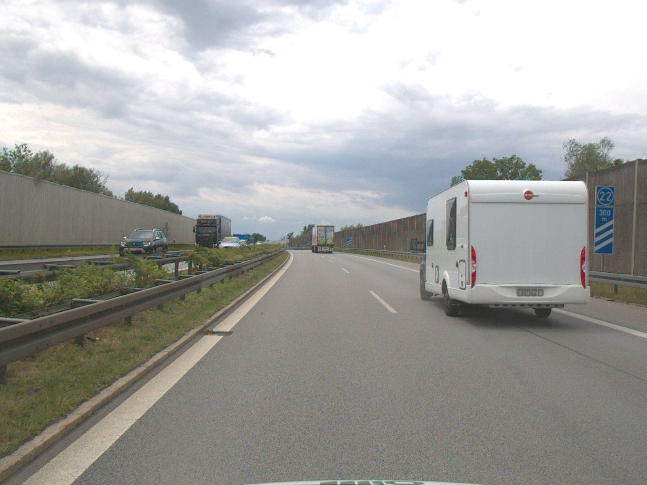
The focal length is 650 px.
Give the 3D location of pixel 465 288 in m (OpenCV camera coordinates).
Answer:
(2.70, 0.83, 12.35)

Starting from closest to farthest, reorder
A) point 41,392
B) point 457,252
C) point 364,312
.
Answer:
point 41,392 → point 457,252 → point 364,312

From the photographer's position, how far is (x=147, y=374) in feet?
24.2

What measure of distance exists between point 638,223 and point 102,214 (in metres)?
43.8

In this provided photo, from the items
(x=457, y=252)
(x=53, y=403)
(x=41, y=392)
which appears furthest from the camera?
(x=457, y=252)

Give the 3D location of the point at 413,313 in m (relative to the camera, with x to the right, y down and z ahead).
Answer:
(1.92, 1.45, 14.01)

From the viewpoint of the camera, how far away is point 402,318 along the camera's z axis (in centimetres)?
1314

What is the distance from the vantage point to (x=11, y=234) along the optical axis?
37.8 metres

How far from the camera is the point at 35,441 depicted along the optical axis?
4.77m

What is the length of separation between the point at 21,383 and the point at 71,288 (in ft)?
9.64

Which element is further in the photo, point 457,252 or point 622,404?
point 457,252

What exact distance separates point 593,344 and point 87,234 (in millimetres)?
46932

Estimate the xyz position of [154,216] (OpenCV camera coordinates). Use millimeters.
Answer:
(-19061, -2781, 74099)

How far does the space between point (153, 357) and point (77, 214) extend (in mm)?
43645

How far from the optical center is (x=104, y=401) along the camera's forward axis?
6.03 m

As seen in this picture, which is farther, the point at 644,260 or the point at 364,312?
the point at 644,260

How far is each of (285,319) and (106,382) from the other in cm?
635

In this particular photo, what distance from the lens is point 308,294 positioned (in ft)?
61.5

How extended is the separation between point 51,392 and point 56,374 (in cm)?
31

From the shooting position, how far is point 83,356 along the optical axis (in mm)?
7323

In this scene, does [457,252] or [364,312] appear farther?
[364,312]

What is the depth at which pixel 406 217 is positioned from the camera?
234 ft

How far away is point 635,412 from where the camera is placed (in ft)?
19.3
